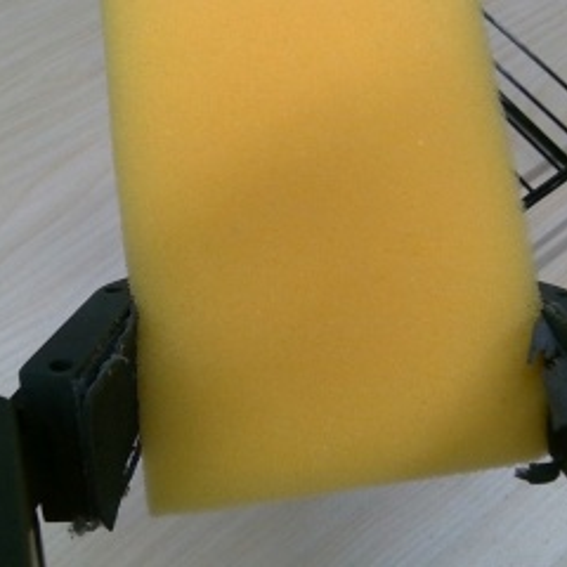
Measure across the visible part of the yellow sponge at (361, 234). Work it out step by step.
Real span ~ 6.9 cm
Edges: (127, 257), (522, 219)
Span in pixels = sqrt((522 - 127)**2 + (257 - 219)**2) = 397 px
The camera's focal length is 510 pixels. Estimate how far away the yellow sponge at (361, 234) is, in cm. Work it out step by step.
Distance from the camera = focal length * real span / span in pixels = 510 * 6.9 / 397 = 8.9 cm
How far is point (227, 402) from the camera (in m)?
0.09
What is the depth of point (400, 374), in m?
0.09
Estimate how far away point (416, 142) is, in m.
0.09
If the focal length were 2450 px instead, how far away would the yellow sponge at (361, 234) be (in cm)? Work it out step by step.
Distance from the camera = focal length * real span / span in pixels = 2450 * 6.9 / 397 = 42.6 cm
